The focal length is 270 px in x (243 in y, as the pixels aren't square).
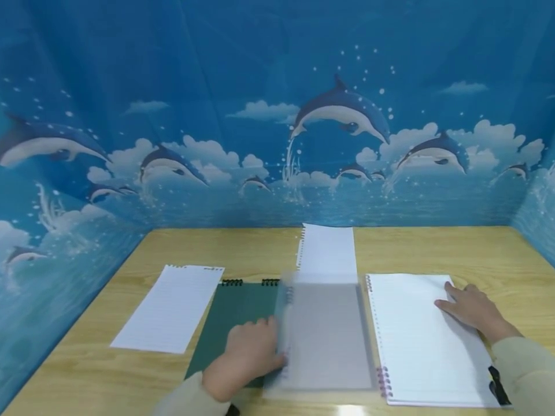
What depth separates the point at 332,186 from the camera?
63.6 cm

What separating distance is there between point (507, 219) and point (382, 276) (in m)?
0.405

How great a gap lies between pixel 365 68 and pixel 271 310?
1.693 ft

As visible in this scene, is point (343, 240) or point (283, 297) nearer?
point (283, 297)

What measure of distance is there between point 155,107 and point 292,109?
0.853 ft

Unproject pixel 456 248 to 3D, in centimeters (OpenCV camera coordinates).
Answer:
(43.6, 11.1, 62.2)

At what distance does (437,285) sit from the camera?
0.537m

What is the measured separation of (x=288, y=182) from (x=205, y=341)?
0.388 metres

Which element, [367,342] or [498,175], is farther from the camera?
[498,175]

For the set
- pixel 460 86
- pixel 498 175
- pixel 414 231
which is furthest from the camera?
pixel 414 231

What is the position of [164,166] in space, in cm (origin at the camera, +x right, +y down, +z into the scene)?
(-25.8, -10.5, 66.9)

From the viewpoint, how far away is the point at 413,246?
2.118 ft

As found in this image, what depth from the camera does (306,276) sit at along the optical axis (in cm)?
60.3

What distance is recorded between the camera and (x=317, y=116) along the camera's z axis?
1.702ft

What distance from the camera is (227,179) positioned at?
25.45 inches

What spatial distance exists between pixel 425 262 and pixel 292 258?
12.29 inches

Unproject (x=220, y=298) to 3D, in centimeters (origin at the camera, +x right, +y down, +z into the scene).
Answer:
(-11.6, 20.8, 58.6)

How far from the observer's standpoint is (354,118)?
51.0 cm

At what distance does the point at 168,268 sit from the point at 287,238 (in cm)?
29.1

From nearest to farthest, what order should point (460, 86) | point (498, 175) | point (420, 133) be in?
point (460, 86), point (420, 133), point (498, 175)

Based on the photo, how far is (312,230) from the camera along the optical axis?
735 mm

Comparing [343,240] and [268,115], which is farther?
[343,240]

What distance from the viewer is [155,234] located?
2.613 ft
